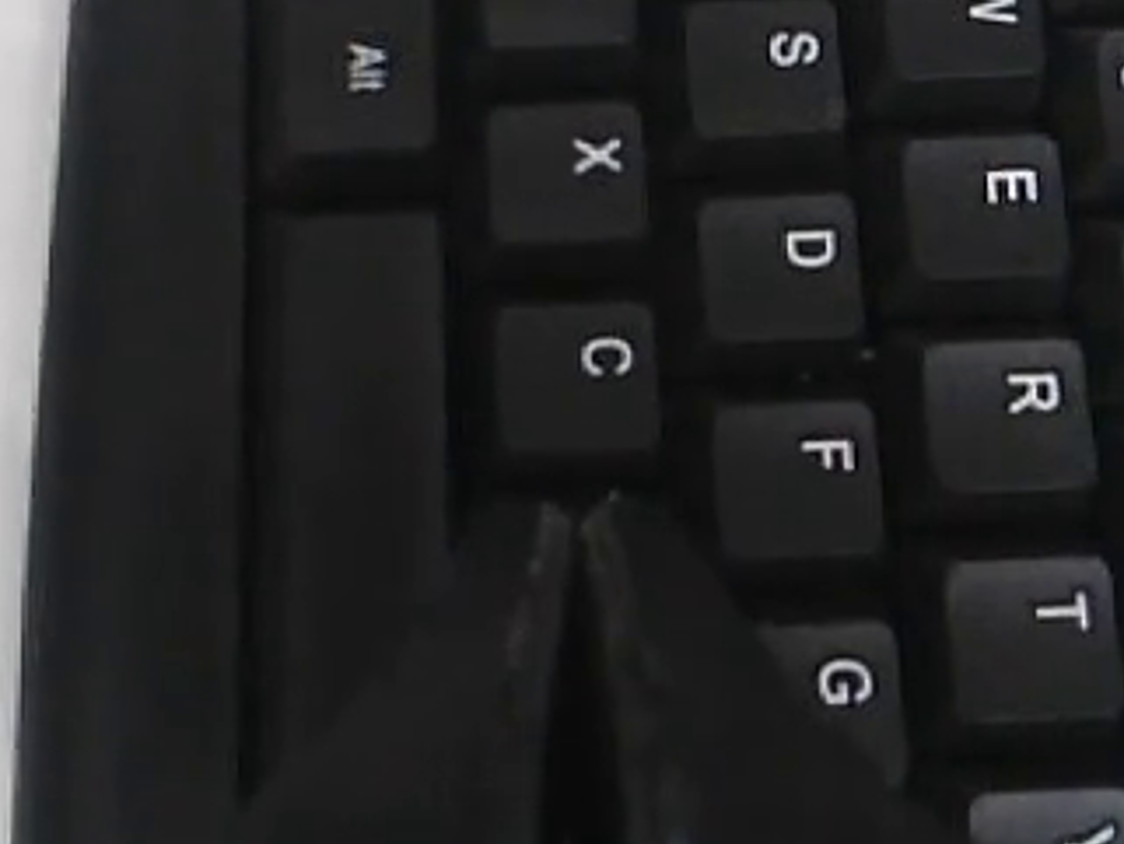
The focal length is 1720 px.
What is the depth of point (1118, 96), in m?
0.159
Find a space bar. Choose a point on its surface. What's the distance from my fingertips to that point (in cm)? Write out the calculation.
Where the fingertips would meet: pixel (572, 714), depth ≈ 12.0 cm
Space bar: pixel (351, 478), depth ≈ 15.1 cm
Ahead = object depth - fingertip depth = 15.1 - 12.0 = 3.1 cm
Right of the fingertips ≈ -1.9 cm
Down from the fingertips ≈ -1.2 cm
Straight-line distance = √(ahead² + right² + down²) = √(3.1² + (-1.9)² + (-1.2)²) = 3.8 cm
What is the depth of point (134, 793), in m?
0.148
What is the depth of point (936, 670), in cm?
14.7
